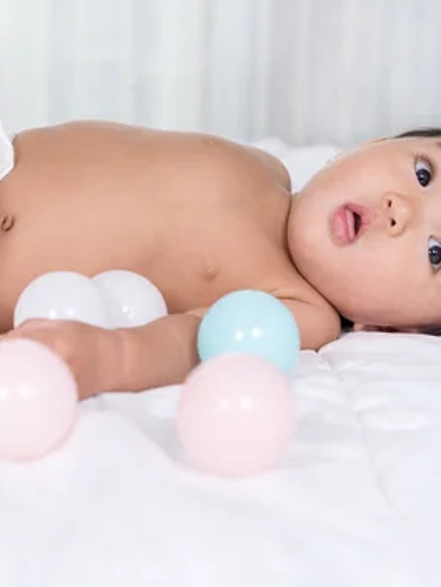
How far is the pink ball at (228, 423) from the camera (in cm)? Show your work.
Opposite edges: (235, 354), (235, 477)
Actual span ≈ 8.8 cm
Apparent span = 477 - 354 = 123 px
Focal length ≈ 1160 px
Distance from the camera = focal length * actual span / apparent span = 1160 * 8.8 / 123 = 83.0 cm
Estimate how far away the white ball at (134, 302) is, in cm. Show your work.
Opposite edges: (116, 270), (139, 326)
Actual span ≈ 6.5 cm
Apparent span = sqrt((139 - 116)^2 + (326 - 270)^2) = 61 px
Distance from the camera = focal length * actual span / apparent span = 1160 * 6.5 / 61 = 123.6 cm
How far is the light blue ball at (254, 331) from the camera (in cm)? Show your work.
Opposite edges: (197, 334), (299, 334)
Actual span ≈ 9.8 cm
Apparent span = 299 - 197 = 102 px
Distance from the camera = focal length * actual span / apparent span = 1160 * 9.8 / 102 = 111.5 cm
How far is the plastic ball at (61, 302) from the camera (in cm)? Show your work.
Opposite edges: (14, 307), (107, 307)
Actual span ≈ 9.0 cm
Apparent span = 107 - 14 = 93 px
Distance from the camera = focal length * actual span / apparent span = 1160 * 9.0 / 93 = 112.3 cm
